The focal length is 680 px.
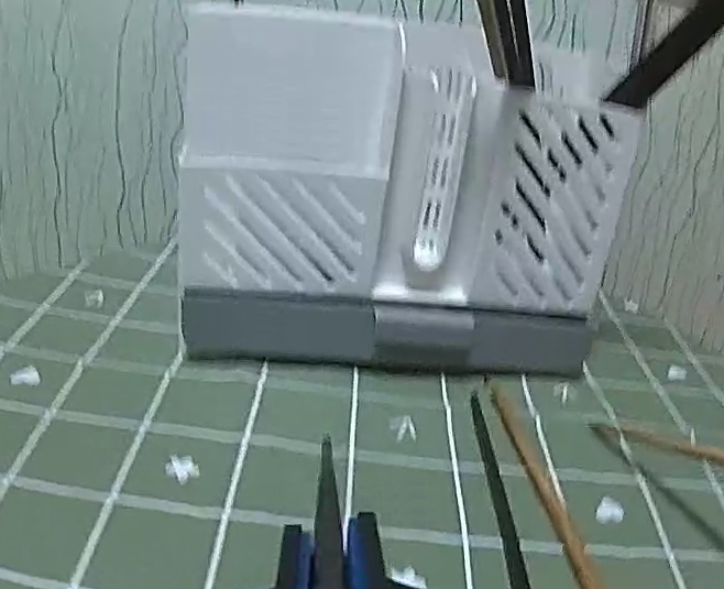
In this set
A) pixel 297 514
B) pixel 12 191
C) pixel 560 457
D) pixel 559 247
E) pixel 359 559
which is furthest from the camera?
pixel 12 191

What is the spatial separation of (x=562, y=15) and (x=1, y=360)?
25.62 inches

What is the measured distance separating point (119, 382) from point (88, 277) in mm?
136

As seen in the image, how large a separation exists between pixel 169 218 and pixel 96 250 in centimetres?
11.3

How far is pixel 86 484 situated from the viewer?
0.258 meters

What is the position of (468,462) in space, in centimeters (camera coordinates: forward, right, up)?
(30.8, 5.0, -7.8)

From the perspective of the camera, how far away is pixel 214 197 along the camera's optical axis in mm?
328

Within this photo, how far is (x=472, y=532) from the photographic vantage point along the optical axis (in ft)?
0.871

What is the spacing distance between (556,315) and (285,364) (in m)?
0.159

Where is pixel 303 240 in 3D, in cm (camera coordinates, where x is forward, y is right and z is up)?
(34.4, -3.0, 2.8)

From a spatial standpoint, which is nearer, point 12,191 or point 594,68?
point 594,68

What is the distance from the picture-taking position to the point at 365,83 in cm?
32.6

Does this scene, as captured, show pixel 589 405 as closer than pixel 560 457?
No

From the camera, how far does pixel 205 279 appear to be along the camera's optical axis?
347 millimetres

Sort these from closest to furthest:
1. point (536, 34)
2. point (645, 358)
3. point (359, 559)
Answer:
1. point (359, 559)
2. point (645, 358)
3. point (536, 34)

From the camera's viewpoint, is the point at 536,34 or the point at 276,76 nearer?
the point at 276,76

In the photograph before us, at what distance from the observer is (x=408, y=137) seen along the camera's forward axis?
1.095 feet

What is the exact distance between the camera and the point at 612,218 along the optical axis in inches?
14.15

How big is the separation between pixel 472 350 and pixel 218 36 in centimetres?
21.4

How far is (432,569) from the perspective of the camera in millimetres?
244

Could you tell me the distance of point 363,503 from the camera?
0.272 meters

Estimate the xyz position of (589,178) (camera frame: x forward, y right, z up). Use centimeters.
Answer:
(34.9, 12.2, 6.4)

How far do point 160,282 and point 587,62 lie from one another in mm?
314
